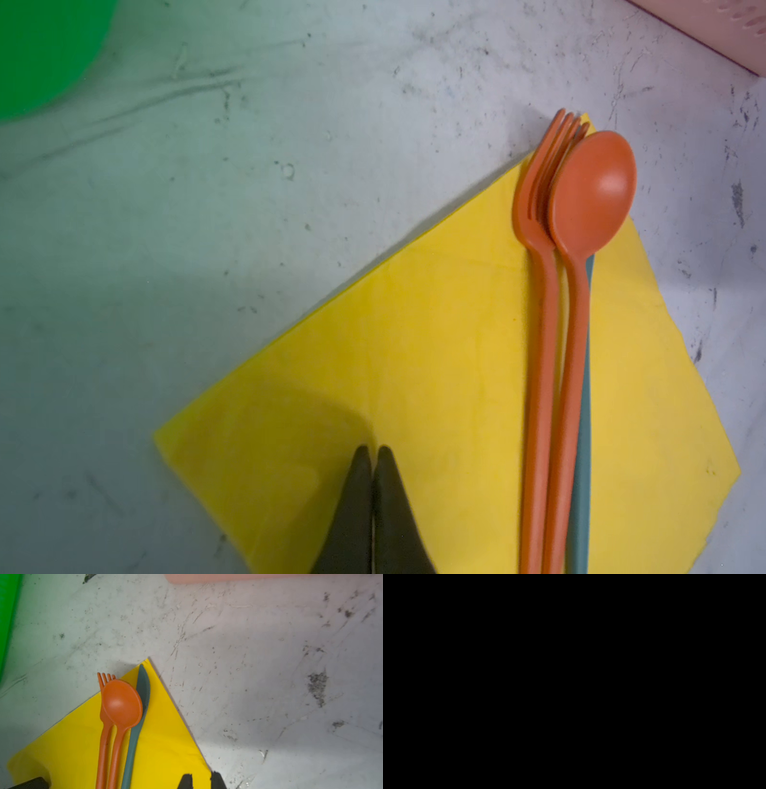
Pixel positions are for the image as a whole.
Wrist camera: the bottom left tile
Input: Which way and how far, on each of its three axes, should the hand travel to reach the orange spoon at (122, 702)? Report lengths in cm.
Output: left by 6.8; up by 0.9; forward by 6.8
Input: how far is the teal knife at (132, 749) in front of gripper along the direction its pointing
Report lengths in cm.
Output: 5.7
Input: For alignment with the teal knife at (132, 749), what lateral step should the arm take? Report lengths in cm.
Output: left by 6.3
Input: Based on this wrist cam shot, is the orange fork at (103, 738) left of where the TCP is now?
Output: Yes
